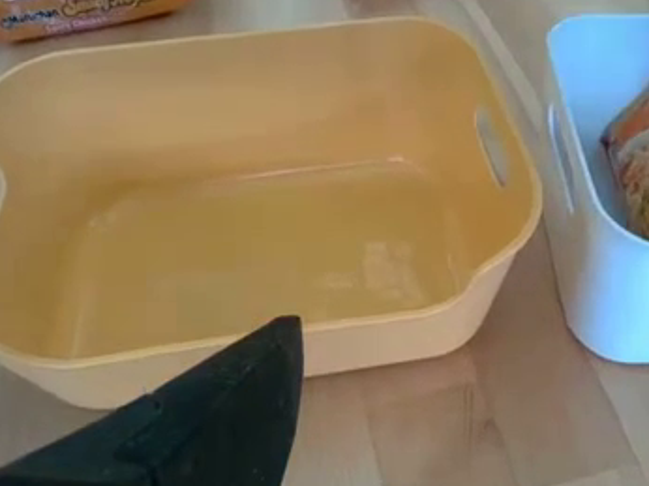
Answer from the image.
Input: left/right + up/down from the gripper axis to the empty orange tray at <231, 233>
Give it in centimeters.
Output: left: 9.9 centimeters / down: 4.1 centimeters
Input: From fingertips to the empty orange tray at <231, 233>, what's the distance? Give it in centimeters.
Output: around 21.2 centimeters
